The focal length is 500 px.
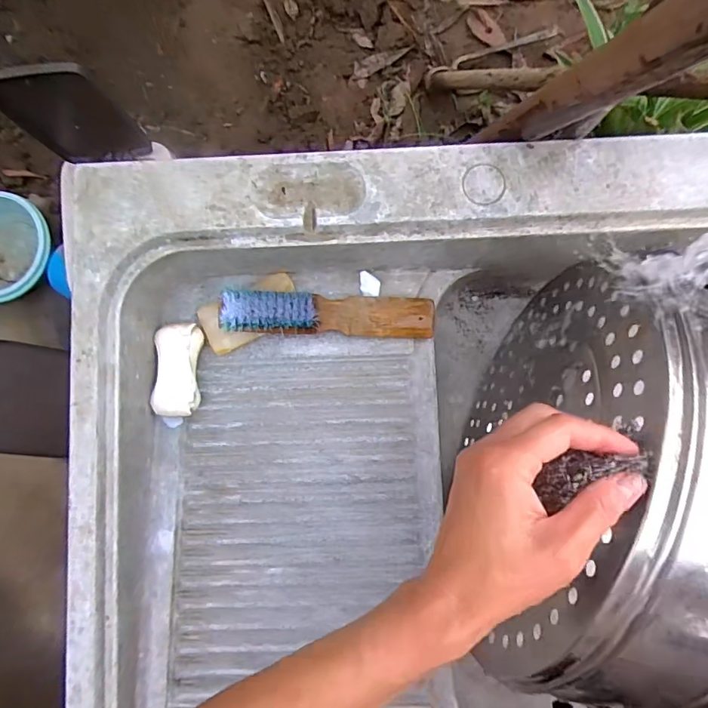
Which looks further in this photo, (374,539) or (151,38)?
(151,38)

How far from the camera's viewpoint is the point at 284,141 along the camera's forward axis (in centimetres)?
135.5

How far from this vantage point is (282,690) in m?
0.244

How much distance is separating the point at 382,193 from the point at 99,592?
1.349 feet

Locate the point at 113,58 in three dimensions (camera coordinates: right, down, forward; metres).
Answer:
(-0.698, -0.858, 1.445)

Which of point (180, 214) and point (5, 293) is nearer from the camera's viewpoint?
point (180, 214)

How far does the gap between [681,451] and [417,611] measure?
0.522 ft

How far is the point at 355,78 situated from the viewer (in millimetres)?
1392

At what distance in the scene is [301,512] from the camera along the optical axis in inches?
18.57

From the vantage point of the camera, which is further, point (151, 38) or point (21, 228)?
point (151, 38)

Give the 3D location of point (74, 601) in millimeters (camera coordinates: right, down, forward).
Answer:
(-230, 203, 409)

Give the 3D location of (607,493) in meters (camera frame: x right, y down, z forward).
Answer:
(0.126, 0.069, 0.247)

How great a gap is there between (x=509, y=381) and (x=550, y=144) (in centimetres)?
22.1

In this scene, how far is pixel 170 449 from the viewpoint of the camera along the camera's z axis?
19.42 inches

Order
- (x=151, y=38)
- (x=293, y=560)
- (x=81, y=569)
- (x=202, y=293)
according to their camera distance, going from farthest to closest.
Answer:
(x=151, y=38) → (x=202, y=293) → (x=293, y=560) → (x=81, y=569)

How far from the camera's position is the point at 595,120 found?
40.2 cm

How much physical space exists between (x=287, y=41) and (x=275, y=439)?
51.67 inches

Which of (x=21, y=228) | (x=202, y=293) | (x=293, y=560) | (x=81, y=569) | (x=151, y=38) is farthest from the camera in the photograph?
(x=151, y=38)

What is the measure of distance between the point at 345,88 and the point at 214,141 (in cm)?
39.2

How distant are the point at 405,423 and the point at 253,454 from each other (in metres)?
0.152

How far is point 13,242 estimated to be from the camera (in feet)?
4.133

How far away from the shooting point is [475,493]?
251 millimetres

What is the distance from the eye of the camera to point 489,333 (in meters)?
0.600
